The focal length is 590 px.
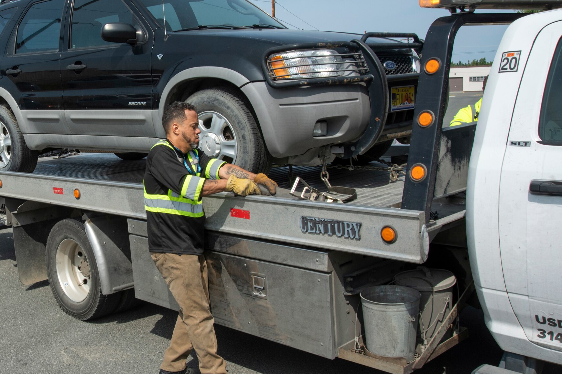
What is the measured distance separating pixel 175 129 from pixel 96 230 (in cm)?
149

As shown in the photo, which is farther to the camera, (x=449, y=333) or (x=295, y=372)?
(x=295, y=372)

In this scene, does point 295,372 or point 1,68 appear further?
point 1,68

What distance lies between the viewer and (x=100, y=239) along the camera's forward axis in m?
4.62

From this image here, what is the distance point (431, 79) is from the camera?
2.90 meters

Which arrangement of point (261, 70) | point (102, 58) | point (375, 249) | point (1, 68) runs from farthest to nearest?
point (1, 68), point (102, 58), point (261, 70), point (375, 249)

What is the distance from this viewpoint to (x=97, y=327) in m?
4.94

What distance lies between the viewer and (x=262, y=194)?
11.3 ft

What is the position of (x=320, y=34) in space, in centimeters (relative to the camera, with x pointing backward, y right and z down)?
(-419, 28, -108)

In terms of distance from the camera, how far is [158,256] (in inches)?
147

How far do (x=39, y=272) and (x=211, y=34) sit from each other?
3107mm

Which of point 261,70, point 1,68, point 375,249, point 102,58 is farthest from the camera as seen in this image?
point 1,68

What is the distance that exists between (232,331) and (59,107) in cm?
253

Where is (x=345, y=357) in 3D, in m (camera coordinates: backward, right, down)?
(-3.16, 0.35, 0.92)

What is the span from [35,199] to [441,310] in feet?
11.8

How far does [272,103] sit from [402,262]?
1.28 metres

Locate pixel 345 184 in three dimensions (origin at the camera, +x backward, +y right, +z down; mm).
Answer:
(-4223, 460, -15)

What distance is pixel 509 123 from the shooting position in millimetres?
2713

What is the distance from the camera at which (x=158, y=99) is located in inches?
176

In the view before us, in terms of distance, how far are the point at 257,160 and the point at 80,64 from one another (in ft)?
6.86

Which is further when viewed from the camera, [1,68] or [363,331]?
[1,68]

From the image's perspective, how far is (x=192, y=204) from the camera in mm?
3548

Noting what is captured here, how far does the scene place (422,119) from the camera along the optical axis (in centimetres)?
293
